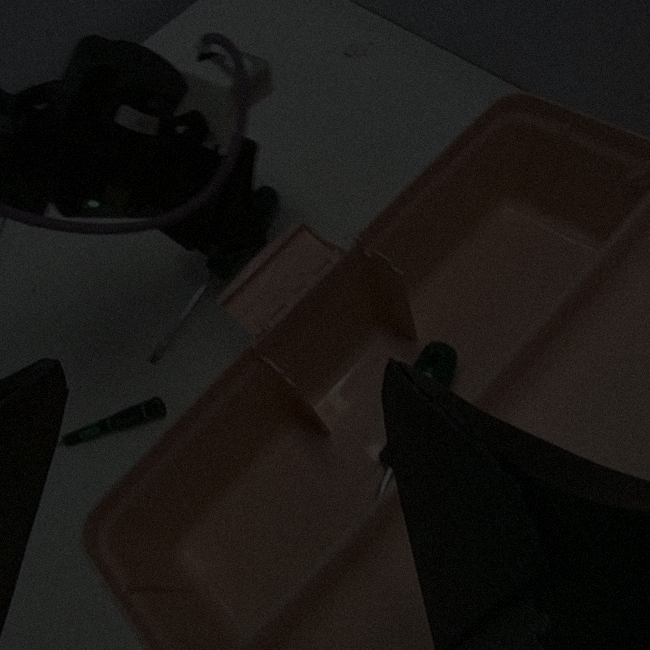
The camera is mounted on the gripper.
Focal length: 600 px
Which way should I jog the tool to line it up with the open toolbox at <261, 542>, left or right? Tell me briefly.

My answer: right.

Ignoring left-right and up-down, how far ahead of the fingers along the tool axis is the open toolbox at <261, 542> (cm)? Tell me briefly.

About 6 centimetres.

